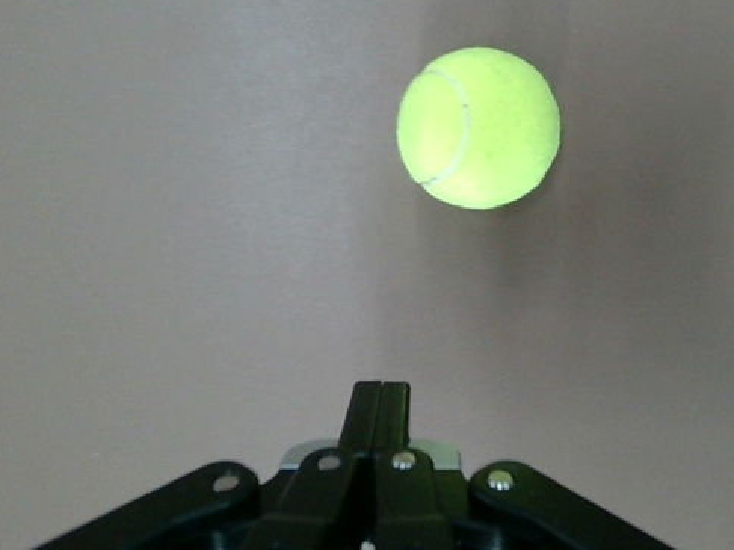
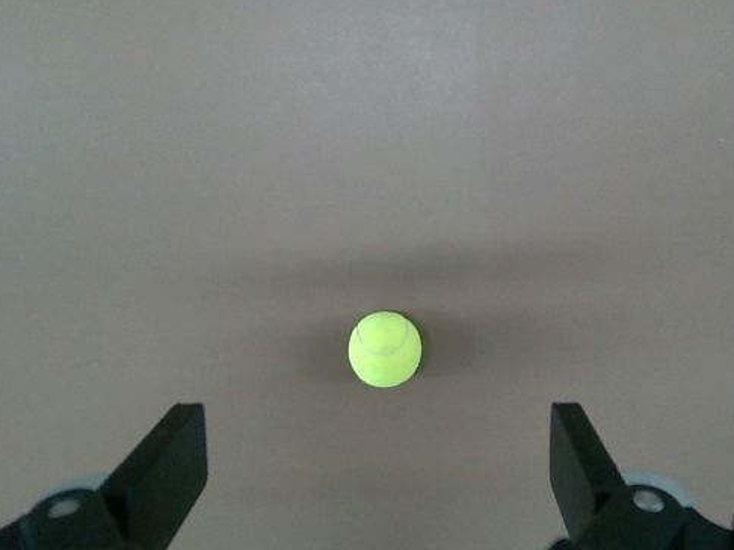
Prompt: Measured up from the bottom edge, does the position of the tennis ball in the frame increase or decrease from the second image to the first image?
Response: Increase.

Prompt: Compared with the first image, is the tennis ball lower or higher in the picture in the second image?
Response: Lower.

